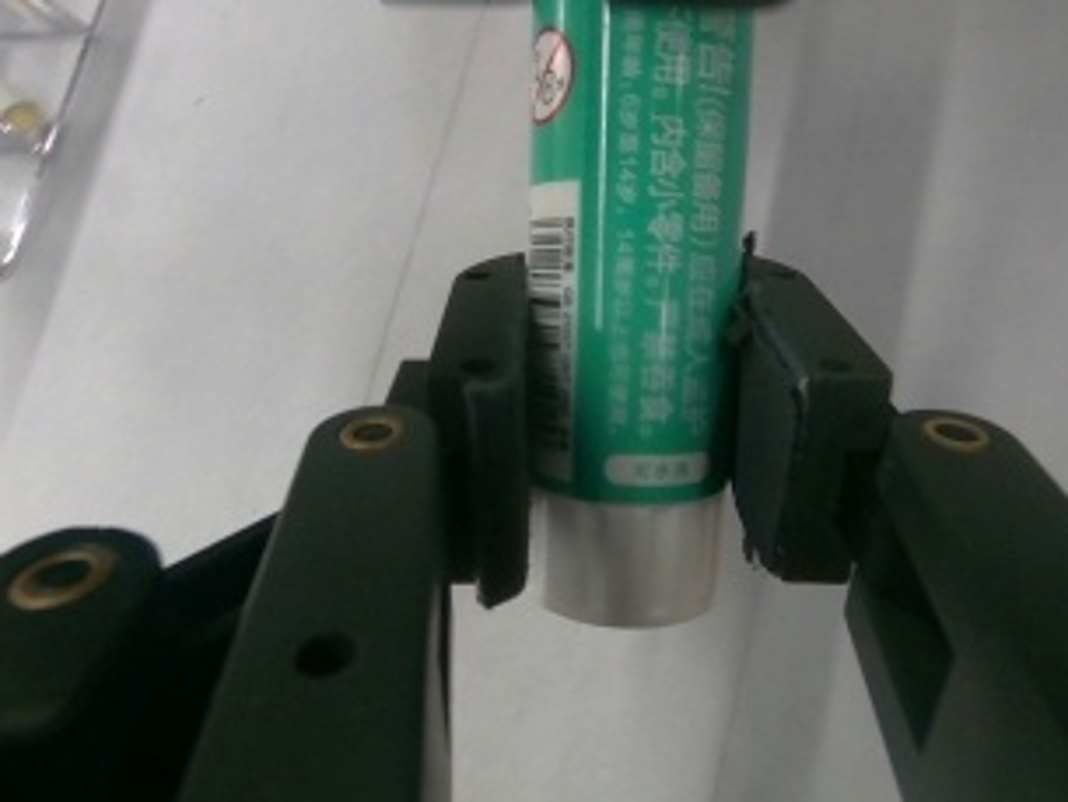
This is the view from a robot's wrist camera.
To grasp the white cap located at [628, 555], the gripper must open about 14 mm.
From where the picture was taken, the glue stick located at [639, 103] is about 78 mm away.
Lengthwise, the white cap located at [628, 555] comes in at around 20 mm.
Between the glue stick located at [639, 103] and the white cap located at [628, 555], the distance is 49 mm.
